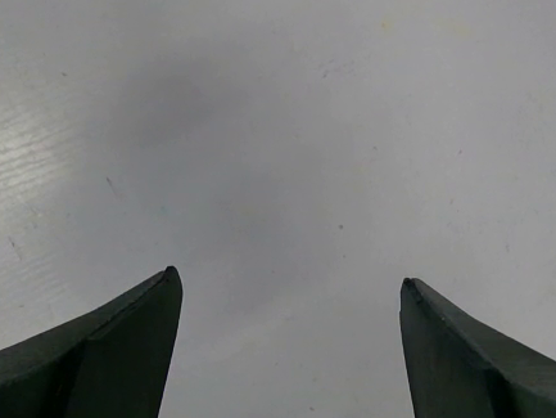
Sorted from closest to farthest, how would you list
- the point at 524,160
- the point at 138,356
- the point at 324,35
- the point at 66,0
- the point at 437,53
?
the point at 138,356 → the point at 66,0 → the point at 324,35 → the point at 437,53 → the point at 524,160

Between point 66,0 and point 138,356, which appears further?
point 66,0

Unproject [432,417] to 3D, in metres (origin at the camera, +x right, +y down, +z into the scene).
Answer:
(0.034, 0.047, 0.108)

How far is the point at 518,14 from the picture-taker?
0.414 meters

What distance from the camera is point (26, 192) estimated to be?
11.77 inches

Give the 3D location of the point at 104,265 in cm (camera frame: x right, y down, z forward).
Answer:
(-10.7, 3.5, 31.9)

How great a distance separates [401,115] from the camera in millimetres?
384

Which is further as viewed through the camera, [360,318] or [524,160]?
[524,160]

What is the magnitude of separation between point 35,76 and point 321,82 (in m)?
0.180

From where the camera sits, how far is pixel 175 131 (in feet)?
1.068

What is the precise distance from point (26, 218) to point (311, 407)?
0.241 m

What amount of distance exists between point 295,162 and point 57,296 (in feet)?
0.578

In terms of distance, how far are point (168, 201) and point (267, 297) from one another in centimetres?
9.8

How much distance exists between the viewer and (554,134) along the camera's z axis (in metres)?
0.443

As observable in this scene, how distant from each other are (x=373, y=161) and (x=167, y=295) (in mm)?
269

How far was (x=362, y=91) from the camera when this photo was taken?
1.214 ft

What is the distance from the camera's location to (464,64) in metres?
0.400

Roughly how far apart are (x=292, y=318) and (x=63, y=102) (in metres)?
0.207

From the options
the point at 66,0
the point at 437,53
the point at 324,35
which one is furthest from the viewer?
the point at 437,53

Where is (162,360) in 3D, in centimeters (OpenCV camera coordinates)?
(-3.0, 4.0, 13.4)

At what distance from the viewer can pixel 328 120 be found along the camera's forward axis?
36.3 cm

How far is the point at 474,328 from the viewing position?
0.325 feet
